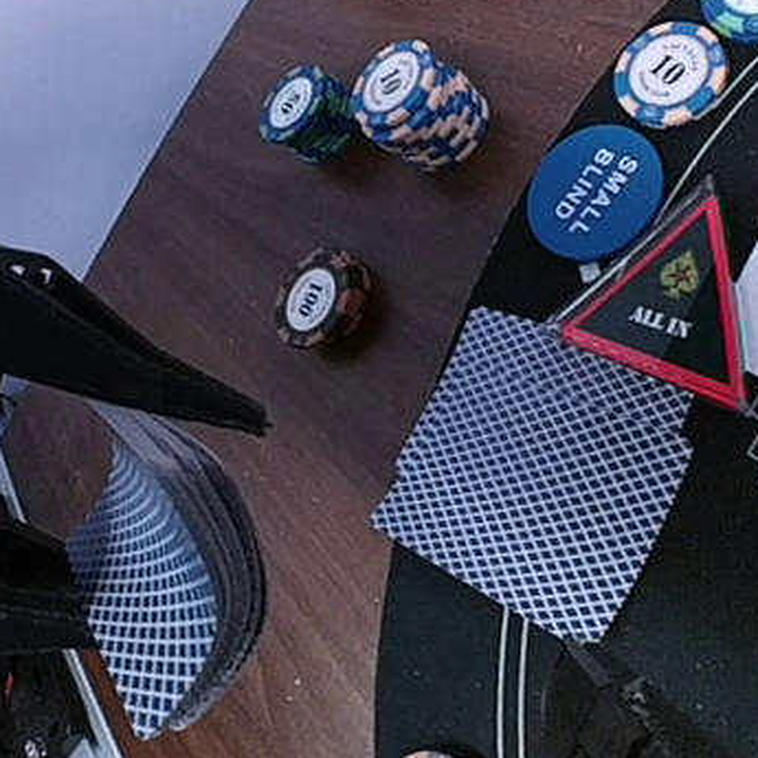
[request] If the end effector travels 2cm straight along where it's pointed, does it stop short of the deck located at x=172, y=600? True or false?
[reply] True.
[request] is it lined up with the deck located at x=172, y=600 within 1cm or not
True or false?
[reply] False.
